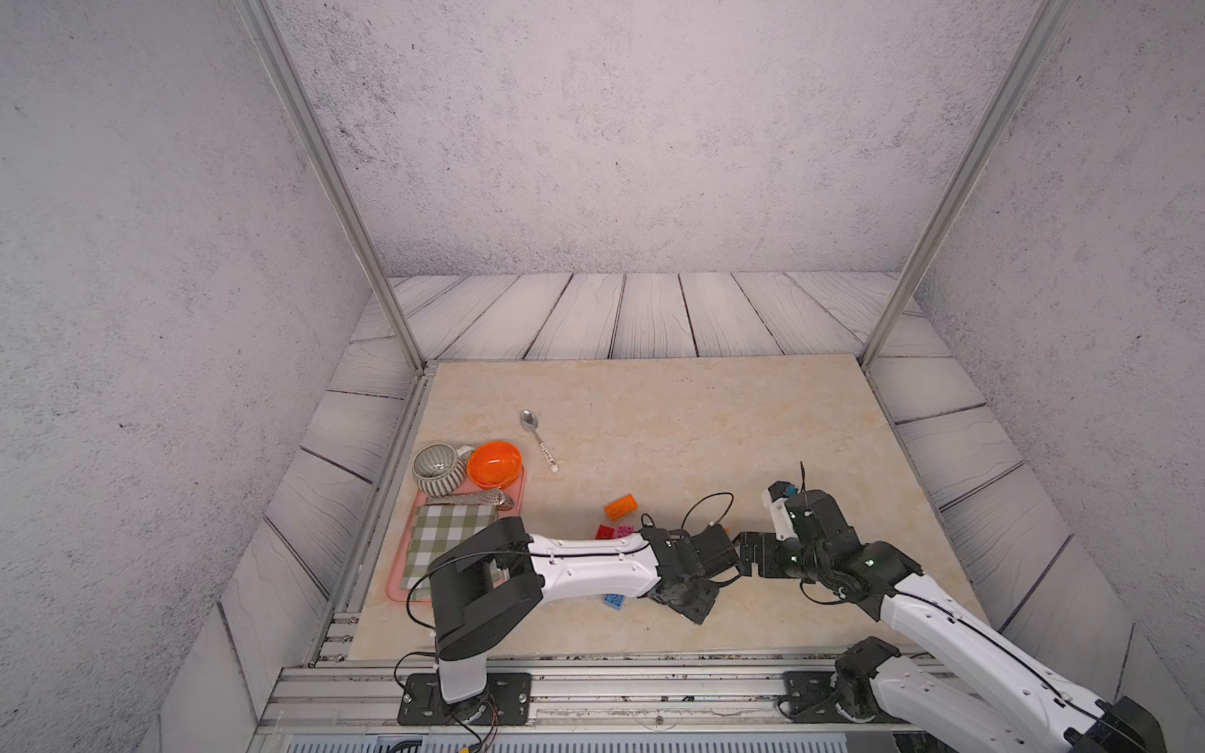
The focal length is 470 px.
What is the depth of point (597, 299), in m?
1.135
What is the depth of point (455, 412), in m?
1.135
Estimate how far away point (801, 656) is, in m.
0.813
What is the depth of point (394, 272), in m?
1.072
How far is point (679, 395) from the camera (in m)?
1.170
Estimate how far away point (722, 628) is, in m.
0.827
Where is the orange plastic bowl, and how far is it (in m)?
(493, 465), 0.999 m
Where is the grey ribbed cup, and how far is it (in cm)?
(439, 469), 101.5 cm
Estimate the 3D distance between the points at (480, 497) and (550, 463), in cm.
16.6
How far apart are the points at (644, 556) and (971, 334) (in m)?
0.796
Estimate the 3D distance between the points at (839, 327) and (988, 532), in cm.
55.2
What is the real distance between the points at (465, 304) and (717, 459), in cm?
69.7
